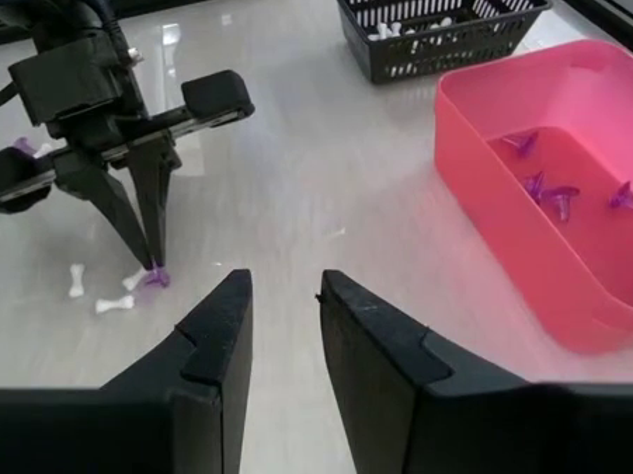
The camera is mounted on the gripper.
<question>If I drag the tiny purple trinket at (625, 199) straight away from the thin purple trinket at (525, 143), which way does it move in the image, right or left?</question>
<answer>right</answer>
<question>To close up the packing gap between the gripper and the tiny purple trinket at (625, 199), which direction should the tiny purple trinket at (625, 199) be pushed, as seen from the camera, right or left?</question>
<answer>left</answer>
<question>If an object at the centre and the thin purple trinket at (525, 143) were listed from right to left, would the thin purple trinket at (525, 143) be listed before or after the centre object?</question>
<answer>before</answer>
